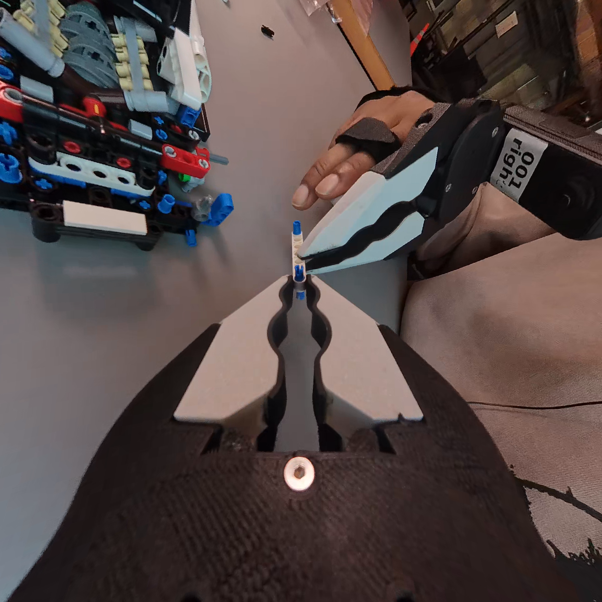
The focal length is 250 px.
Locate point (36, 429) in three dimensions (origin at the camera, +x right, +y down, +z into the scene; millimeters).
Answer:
(-89, 43, 85)

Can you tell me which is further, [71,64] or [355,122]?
[355,122]

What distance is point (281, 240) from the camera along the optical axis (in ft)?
0.644

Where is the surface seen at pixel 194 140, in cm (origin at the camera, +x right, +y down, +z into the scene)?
(-5.5, -8.3, 13.1)

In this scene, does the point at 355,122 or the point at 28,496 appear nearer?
the point at 28,496

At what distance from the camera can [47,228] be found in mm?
86

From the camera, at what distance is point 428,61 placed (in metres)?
4.350

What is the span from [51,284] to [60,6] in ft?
0.360

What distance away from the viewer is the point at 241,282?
0.160 metres

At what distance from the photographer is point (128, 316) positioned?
0.112 meters

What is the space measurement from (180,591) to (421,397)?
0.205 feet

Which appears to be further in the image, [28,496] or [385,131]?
[385,131]

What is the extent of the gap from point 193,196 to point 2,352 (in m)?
0.112

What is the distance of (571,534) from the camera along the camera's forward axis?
15.9 centimetres

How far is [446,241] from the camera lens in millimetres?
343

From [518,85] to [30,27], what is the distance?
6888 millimetres

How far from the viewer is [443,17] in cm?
424.3

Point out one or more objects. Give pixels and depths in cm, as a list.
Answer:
- part-built lego car (97, 146): 9.6 cm
- short white beam (295, 249): 16.0 cm
- black pin (266, 31): 27.0 cm
